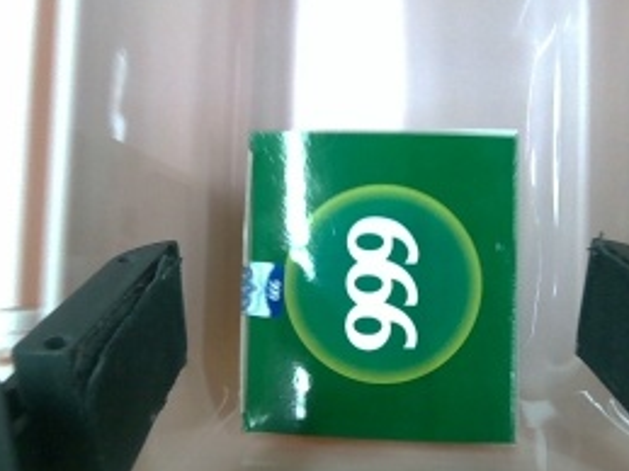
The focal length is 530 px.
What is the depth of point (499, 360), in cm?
14.8
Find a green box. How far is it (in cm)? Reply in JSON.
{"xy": [380, 282], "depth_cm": 15.2}
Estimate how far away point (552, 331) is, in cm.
23.1
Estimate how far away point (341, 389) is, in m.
0.152
